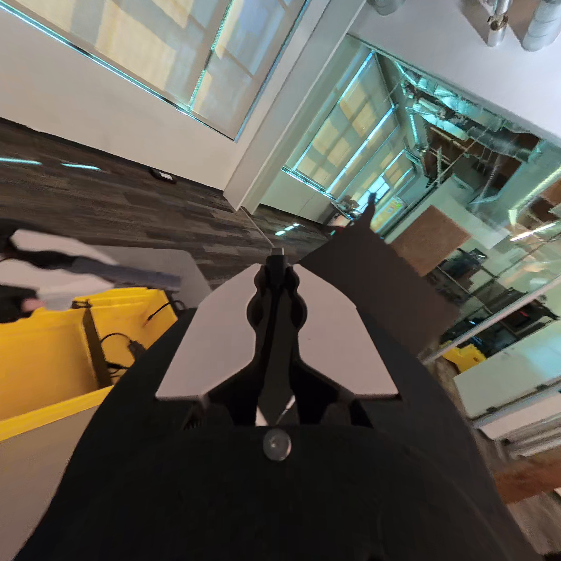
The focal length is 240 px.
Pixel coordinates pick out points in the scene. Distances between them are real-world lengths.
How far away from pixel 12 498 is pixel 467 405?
4.719 meters

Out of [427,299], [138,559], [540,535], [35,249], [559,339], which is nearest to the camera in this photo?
[138,559]

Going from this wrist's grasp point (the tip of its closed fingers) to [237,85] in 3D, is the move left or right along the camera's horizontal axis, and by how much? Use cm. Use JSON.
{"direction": "left", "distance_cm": 49.2}

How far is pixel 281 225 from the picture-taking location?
438.1cm

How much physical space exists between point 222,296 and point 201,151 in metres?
3.461

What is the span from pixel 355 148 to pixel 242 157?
110.49 inches

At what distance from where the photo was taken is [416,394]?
0.210 feet

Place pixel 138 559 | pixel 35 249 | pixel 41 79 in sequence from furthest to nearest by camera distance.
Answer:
1. pixel 41 79
2. pixel 35 249
3. pixel 138 559

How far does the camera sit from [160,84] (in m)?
2.297

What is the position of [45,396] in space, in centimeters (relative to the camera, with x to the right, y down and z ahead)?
(-40.7, 20.1, 40.8)

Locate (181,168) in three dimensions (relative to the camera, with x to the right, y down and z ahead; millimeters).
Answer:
(-1253, -1424, 2983)

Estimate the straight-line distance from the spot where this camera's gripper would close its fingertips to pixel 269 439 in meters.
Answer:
0.102

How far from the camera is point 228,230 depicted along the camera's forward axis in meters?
2.959

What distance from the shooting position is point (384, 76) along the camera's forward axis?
12.776 ft

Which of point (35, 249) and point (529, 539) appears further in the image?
point (529, 539)

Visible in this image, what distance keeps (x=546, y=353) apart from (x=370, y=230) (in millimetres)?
4401

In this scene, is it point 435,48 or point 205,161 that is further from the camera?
point 205,161

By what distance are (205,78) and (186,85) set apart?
218 mm

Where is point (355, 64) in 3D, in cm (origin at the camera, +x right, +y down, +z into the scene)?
(110.1, -316.9, 345.6)

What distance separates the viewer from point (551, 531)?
2.534 meters

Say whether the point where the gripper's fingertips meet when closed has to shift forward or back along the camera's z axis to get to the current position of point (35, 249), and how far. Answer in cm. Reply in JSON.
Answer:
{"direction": "forward", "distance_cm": 8.7}

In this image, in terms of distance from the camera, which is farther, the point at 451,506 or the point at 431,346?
the point at 431,346

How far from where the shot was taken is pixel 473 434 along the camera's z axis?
3.022m

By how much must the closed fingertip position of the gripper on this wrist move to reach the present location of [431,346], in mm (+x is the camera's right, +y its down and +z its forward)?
(3051, 1333, 4593)

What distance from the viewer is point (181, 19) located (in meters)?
2.062

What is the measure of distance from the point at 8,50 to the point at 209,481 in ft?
9.672

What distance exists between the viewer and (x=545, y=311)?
423.5 cm
